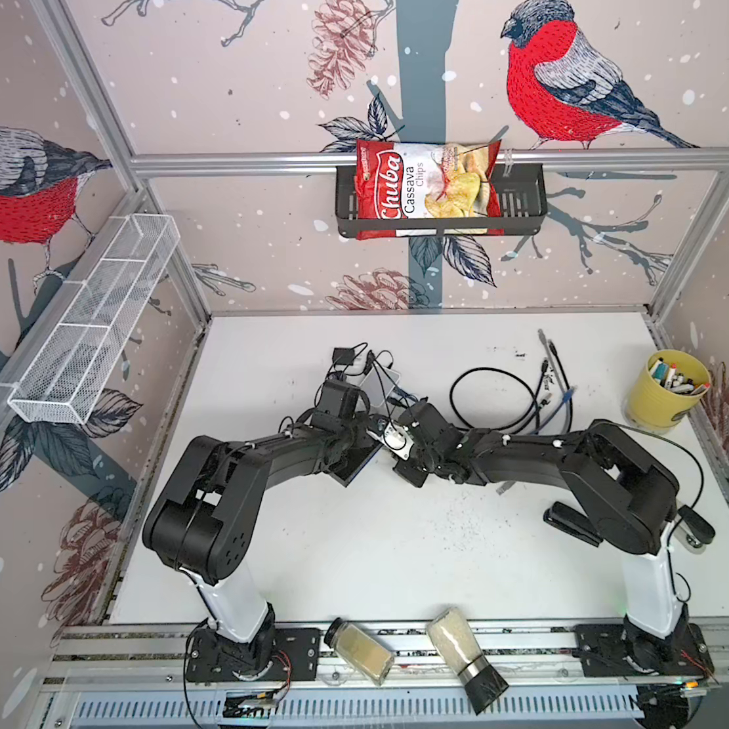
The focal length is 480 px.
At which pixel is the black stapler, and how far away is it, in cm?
(567, 519), 85.6 cm
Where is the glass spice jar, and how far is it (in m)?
(370, 657), 0.708 m
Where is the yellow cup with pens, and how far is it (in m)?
(670, 383), 0.940 m
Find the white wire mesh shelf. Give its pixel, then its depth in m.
(86, 340), 0.771 m
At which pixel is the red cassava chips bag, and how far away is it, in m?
(404, 189), 0.913 m
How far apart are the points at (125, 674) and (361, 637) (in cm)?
36.7
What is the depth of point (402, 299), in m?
1.280
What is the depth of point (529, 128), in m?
0.950
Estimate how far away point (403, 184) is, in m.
0.912
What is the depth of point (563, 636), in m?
0.773
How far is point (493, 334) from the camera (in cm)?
121.4
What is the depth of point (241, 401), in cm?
106.7
